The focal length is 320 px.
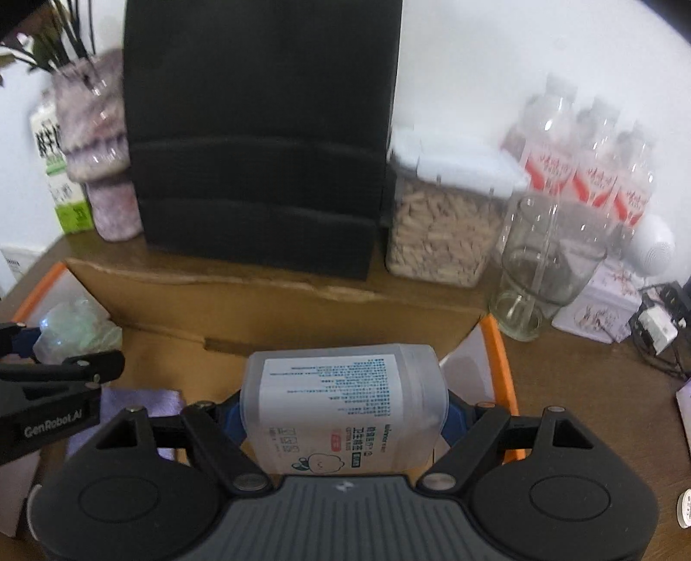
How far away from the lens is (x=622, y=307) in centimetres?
23.8

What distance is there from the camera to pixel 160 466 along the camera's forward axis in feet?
0.18

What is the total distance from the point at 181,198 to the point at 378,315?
23.1 centimetres

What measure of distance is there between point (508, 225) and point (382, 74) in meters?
0.17

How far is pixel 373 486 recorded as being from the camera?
0.06 m

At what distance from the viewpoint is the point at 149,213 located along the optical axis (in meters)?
0.29

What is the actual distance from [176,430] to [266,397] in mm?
37

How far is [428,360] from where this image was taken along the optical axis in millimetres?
123

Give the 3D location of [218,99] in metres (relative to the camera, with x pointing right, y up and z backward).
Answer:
(-0.105, 0.174, -0.206)

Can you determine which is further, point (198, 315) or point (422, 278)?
point (422, 278)

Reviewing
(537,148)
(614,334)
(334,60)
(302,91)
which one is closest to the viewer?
(334,60)

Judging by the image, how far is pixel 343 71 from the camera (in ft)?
0.58

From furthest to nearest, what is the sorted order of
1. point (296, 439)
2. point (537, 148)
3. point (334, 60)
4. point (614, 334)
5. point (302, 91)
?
point (614, 334) → point (537, 148) → point (302, 91) → point (334, 60) → point (296, 439)

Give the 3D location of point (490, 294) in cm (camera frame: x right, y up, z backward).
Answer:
(14.2, 1.6, -29.5)

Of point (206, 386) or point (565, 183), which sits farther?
point (565, 183)

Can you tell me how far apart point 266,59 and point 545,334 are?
344 millimetres

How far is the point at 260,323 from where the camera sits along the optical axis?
0.21 m

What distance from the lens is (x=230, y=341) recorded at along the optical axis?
0.23 meters

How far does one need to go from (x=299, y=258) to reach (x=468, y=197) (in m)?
0.16

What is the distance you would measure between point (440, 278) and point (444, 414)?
21.0 cm

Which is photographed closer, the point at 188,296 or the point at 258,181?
the point at 188,296

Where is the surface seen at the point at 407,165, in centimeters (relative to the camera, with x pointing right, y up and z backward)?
(4.6, 11.0, -22.3)

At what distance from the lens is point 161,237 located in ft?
1.01
